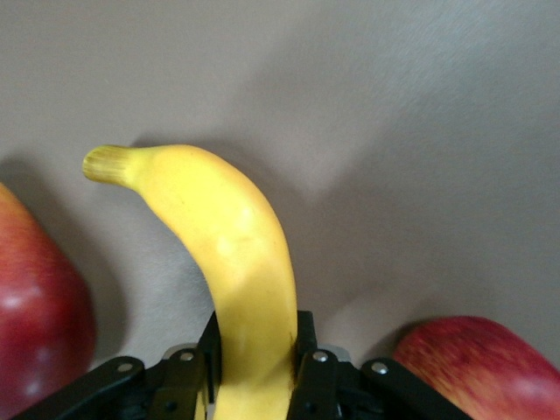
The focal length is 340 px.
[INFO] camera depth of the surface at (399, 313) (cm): 17.3
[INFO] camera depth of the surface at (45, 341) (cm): 14.4
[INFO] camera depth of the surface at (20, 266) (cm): 14.4
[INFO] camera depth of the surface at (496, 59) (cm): 15.7
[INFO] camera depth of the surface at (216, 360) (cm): 13.0
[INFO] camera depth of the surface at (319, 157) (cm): 16.8
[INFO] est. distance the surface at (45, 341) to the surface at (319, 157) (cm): 14.8
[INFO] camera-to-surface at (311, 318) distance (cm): 15.5
